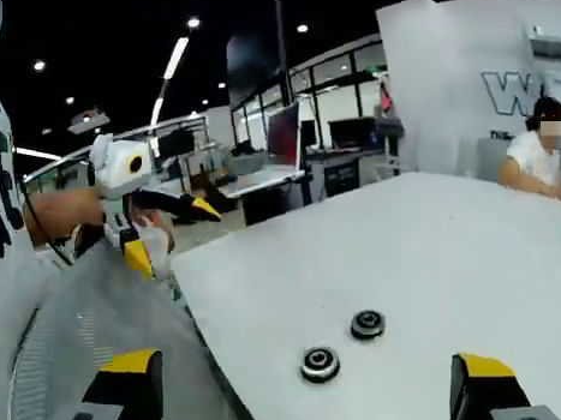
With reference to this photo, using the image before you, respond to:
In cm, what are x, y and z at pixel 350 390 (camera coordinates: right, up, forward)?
(5.9, -16.3, 18.1)

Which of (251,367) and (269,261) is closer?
(251,367)

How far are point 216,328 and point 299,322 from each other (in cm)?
9.4

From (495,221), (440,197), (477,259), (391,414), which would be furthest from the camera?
(440,197)

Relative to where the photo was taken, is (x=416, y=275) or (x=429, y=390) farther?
(x=416, y=275)

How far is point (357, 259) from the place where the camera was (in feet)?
1.229

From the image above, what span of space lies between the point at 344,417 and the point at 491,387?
161 millimetres

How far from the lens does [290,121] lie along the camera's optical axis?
0.830 meters

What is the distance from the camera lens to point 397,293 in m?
0.298

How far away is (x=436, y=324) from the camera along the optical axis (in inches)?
9.41

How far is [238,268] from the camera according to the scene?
363 millimetres

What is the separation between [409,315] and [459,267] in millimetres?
165

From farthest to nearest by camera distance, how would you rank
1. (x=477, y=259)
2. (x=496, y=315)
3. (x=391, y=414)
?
(x=477, y=259) > (x=496, y=315) > (x=391, y=414)

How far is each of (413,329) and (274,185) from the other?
0.554 metres

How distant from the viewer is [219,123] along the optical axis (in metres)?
4.143

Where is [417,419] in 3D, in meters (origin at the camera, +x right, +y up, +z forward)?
(0.114, -0.181, 0.140)

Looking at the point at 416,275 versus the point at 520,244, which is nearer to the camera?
the point at 416,275

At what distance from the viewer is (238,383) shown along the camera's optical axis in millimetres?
194

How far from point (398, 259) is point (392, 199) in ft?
0.949

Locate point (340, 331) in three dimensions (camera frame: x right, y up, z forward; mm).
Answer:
(63, -132, 248)

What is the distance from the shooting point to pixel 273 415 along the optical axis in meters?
0.164

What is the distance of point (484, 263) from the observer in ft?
1.115

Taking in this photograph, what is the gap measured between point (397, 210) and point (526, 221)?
47.0cm
